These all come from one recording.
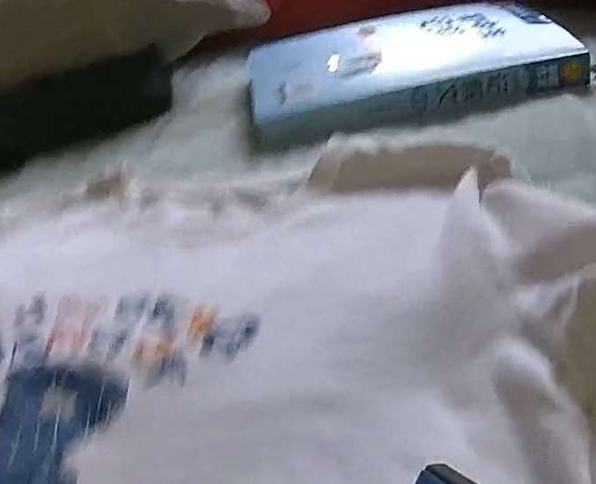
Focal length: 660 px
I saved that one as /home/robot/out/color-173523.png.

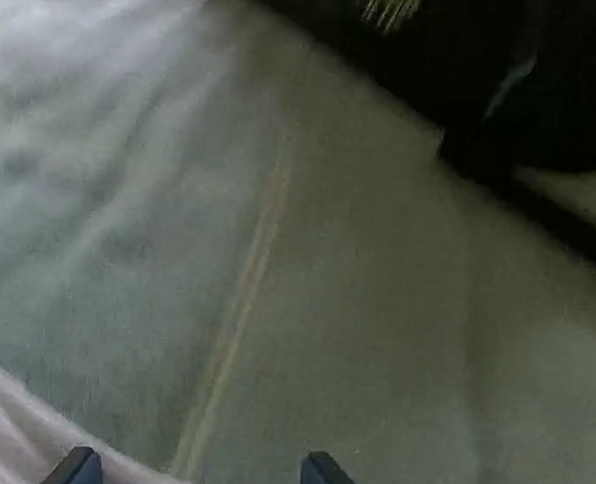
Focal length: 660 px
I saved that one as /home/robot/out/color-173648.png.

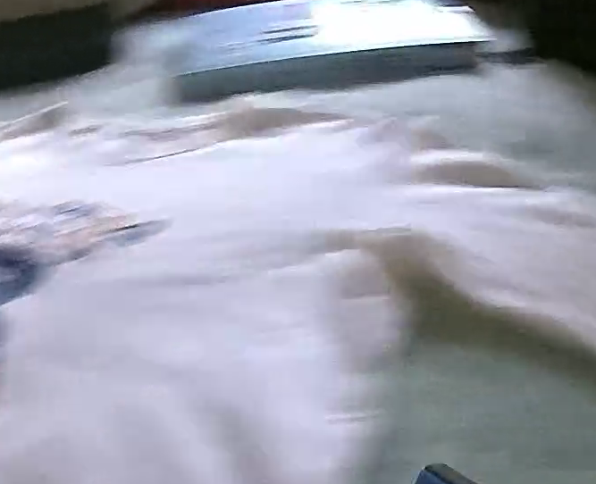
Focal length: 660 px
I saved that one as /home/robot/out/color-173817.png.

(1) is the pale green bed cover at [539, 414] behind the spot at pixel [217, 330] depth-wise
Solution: No
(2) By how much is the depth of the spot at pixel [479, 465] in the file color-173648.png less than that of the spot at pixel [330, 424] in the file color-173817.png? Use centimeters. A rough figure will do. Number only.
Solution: 6
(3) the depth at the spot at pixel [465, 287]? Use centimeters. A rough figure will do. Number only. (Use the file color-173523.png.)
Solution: 28
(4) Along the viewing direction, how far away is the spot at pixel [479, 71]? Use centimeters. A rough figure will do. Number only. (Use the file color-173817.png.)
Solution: 55
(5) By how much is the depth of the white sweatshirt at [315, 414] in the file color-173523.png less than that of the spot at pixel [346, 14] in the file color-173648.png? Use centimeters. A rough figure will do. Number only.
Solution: 11
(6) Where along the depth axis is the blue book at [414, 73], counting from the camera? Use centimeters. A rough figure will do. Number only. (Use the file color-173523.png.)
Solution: 48
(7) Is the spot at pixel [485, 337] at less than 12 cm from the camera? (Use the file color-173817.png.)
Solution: No
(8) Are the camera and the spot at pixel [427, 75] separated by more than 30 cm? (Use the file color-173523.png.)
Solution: Yes
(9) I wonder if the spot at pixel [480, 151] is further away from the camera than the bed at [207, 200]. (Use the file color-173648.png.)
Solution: Yes
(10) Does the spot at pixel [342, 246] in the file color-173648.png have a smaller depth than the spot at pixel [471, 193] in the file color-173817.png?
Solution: Yes
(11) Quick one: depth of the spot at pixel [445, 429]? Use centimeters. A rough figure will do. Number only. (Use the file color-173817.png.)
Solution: 25
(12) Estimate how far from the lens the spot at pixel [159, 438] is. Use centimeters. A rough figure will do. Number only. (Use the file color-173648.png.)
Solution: 17
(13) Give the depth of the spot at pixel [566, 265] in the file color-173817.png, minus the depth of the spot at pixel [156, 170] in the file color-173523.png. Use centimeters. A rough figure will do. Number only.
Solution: -17
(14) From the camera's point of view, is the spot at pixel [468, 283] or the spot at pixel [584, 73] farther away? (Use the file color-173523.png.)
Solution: spot at pixel [584, 73]
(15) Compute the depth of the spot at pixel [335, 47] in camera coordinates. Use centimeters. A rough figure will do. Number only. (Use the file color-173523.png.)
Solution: 57
